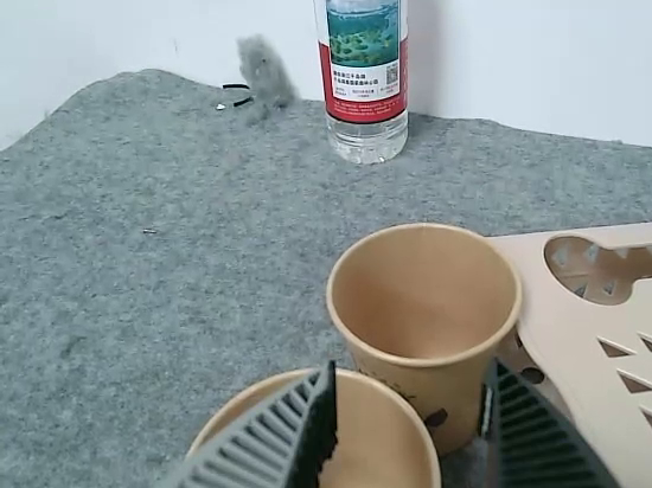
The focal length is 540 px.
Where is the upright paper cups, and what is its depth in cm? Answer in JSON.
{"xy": [426, 321], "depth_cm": 23.5}
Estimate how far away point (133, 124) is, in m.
0.428
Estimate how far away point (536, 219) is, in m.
0.333
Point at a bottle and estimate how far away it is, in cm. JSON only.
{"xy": [365, 71], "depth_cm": 34.0}
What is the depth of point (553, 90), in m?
0.389
